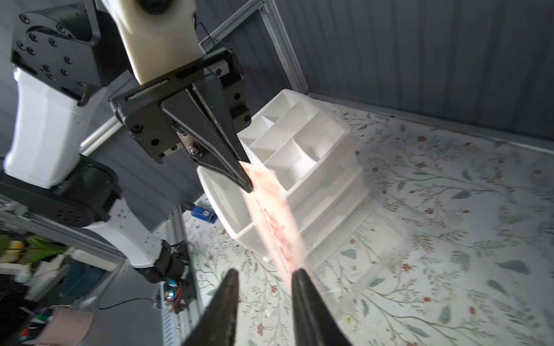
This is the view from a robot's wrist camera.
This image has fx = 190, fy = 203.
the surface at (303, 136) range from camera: 31.6 centimetres
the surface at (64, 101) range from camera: 19.9 centimetres
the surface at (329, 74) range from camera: 70.0 centimetres
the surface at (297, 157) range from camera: 32.4 centimetres
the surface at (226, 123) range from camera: 12.8 centimetres
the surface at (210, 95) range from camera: 13.1 centimetres
